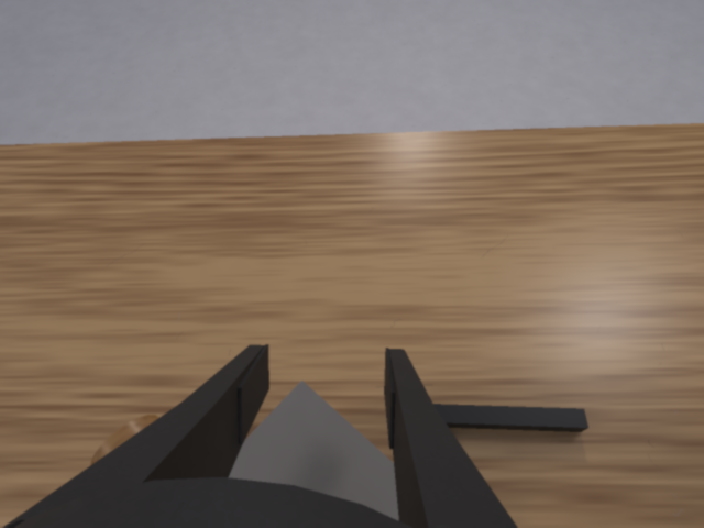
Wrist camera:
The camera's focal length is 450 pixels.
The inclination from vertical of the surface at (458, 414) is 90°.
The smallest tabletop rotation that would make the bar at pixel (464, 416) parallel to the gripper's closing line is 1°.
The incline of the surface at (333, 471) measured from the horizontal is 0°.
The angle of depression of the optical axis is 57°.
